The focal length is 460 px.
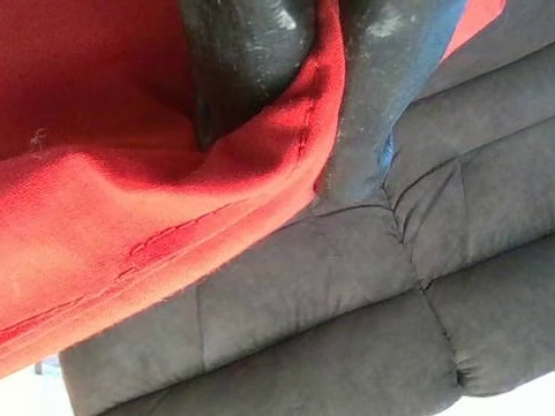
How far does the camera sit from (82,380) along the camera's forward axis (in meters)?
0.858

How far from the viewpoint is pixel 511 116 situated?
33.83 inches

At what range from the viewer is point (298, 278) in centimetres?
85.7

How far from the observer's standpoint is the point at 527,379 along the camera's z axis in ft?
2.743

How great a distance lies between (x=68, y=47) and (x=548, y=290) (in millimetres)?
911

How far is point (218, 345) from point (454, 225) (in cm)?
49.5

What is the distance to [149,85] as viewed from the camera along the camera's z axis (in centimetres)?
7.6

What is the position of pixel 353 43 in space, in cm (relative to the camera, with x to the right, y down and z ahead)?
(0.9, -2.1, 5.6)

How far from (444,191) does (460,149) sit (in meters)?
0.087

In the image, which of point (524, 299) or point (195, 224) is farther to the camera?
point (524, 299)

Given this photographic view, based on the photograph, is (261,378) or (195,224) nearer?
(195,224)

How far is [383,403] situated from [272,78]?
0.852 metres

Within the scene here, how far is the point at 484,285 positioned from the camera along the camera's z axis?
84.6cm

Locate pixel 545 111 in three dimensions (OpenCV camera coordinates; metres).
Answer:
(0.498, -0.181, 0.859)

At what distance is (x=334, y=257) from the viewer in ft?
2.837

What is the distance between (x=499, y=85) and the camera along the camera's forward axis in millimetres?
862

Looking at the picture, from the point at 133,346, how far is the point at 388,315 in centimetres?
47.6

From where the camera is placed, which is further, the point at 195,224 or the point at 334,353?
the point at 334,353

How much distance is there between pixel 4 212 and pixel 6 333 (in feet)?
0.058

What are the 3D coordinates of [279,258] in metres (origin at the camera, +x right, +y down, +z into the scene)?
(0.003, 0.095, 0.858)

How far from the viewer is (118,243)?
6.0 cm
